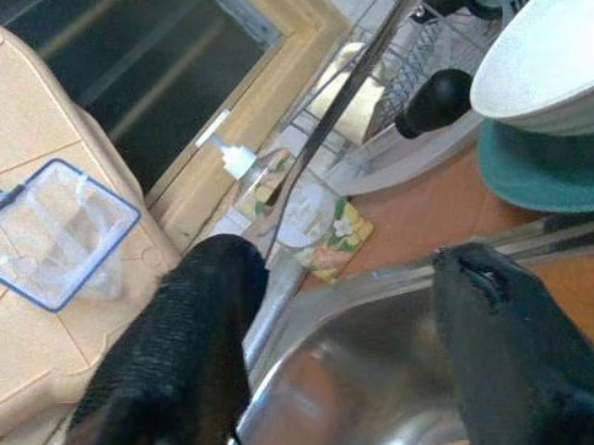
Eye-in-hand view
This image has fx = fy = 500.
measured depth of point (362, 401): 0.446 meters
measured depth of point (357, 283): 0.431 meters
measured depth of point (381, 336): 0.416 meters
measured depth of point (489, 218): 0.345 meters
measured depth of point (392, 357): 0.428 meters
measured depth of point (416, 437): 0.444 meters
